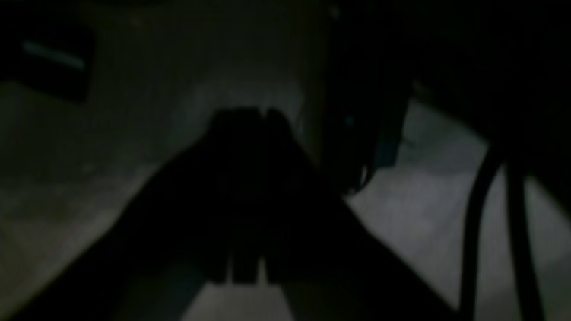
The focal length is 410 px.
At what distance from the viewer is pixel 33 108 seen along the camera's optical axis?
2.153 feet

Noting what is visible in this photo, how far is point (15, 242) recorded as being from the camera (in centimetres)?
80.4

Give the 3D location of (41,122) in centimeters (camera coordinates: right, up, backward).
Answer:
(-42.1, 6.7, -67.0)

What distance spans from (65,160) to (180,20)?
0.34 m

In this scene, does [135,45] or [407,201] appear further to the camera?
[407,201]

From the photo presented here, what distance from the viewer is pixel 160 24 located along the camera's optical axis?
60.2 cm

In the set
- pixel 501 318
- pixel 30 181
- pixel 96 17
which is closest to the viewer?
pixel 96 17

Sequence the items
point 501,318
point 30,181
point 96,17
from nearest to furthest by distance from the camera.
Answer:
point 96,17 → point 30,181 → point 501,318

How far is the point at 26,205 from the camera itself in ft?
2.49

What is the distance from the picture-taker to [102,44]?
2.000 ft

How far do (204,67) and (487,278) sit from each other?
0.73 m

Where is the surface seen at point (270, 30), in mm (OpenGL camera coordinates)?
(-24, 194, -620)

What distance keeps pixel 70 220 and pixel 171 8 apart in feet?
1.55

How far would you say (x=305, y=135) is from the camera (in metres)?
0.71

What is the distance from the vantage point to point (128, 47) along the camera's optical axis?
2.019 feet

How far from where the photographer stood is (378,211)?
2.745 ft

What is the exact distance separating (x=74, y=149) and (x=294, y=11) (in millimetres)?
444

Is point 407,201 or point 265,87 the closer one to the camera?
point 265,87

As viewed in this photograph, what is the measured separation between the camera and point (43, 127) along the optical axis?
26.58 inches

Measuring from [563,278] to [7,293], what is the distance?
1.26 metres

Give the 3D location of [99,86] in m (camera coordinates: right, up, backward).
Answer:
(-0.302, 0.121, -0.644)

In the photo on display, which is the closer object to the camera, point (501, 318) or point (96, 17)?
point (96, 17)

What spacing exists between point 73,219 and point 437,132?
0.70 meters
